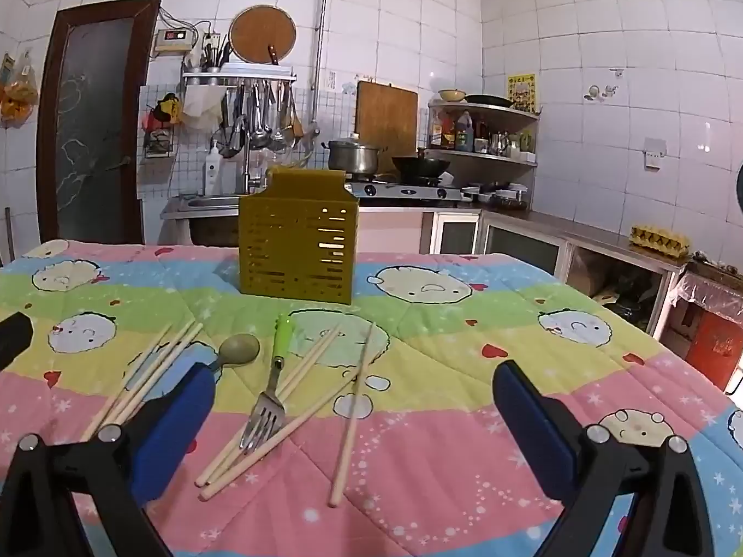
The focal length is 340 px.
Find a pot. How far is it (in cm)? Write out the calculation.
Position in the image: (349, 156)
Endpoints: (324, 147), (377, 158)
Apparent size = sqrt((377 - 324)^2 + (158 - 147)^2) = 54 px
Real size ≈ 26.3 cm
Depth = focal length * real size / apparent size = 340 * 26.3 / 54 = 165.6 cm
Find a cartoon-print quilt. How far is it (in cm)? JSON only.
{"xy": [443, 515], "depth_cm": 14.4}
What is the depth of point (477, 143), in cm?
199.0
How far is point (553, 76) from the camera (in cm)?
164.9
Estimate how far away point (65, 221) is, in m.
1.314
